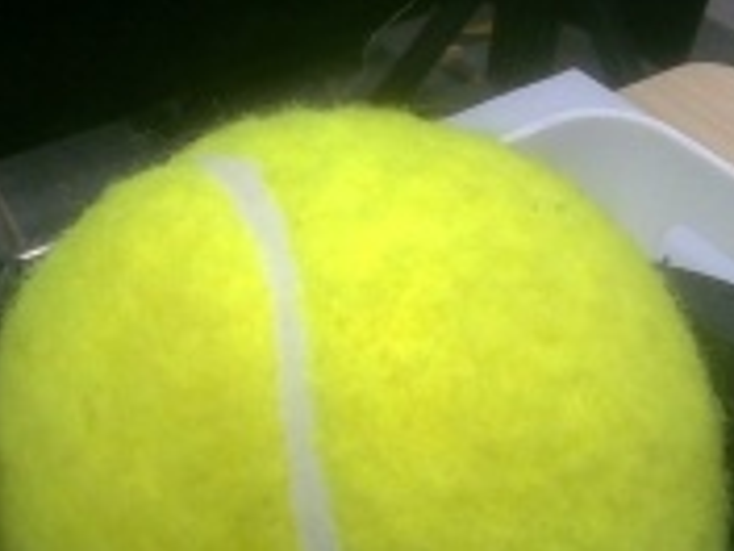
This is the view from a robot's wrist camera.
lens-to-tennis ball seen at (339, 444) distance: 6.1 centimetres
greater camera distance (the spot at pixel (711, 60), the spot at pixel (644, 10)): The spot at pixel (711, 60)
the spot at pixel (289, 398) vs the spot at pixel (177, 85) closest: The spot at pixel (289, 398)
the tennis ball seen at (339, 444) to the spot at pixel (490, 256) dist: 1.8 centimetres
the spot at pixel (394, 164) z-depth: 7.3 centimetres
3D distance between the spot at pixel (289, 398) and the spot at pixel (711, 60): 185.8 centimetres
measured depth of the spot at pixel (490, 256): 6.9 centimetres
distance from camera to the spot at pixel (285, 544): 6.2 centimetres
